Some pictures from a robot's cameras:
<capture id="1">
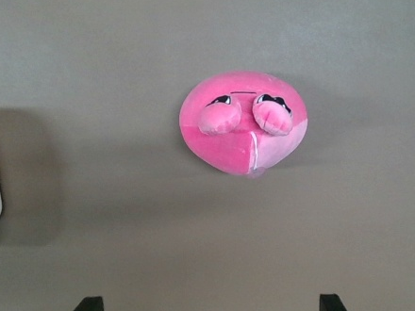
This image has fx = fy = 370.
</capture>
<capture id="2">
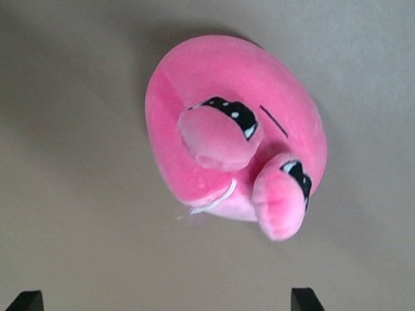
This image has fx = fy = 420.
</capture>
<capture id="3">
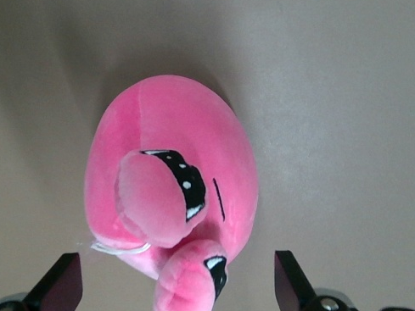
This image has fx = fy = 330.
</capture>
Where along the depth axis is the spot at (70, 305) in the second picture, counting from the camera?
57.6 cm, roughly.
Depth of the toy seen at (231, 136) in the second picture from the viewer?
Roughly 27.0 cm.
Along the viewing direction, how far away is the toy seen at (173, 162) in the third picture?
The toy seen at (173, 162) in the third picture sits about 19.4 cm away.
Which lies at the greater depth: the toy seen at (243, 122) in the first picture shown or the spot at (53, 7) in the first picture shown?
Looks like the spot at (53, 7) in the first picture shown.
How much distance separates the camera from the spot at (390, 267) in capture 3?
37.1 cm, roughly.
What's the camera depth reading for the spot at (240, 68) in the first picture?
Close to 59.7 cm.
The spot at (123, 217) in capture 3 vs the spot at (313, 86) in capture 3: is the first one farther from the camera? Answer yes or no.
No
